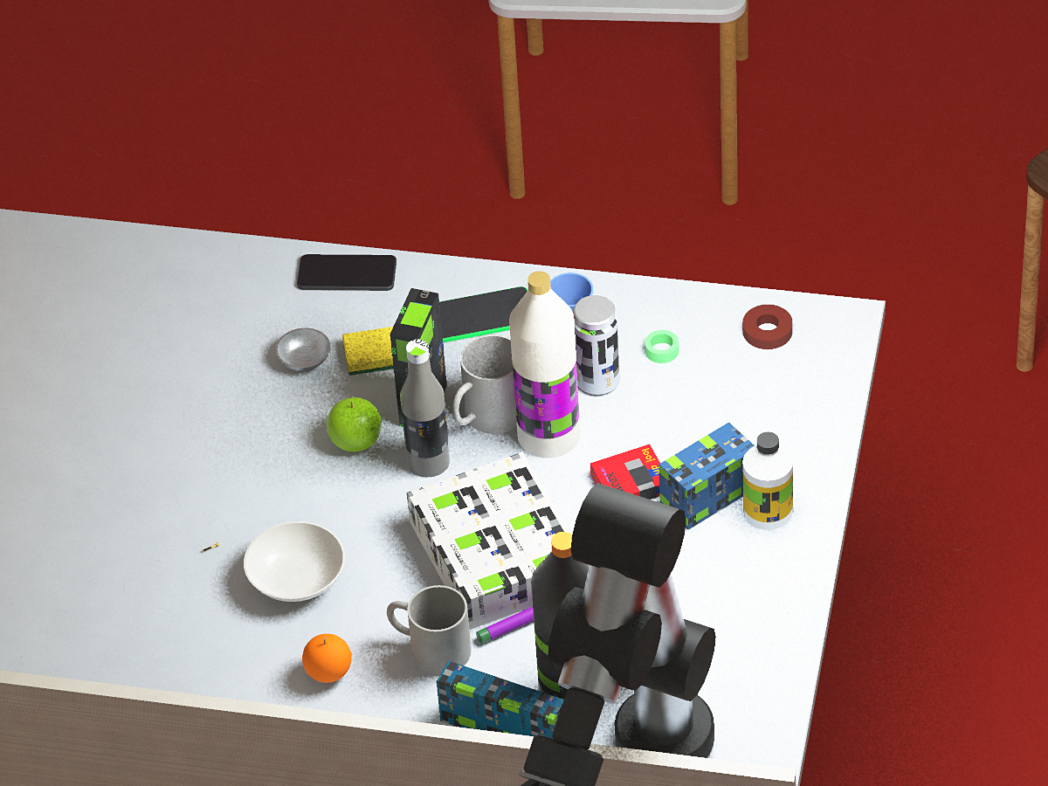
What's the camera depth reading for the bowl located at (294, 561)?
5.26 m
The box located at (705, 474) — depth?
5.23 m
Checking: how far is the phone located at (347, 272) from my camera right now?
5.63 m
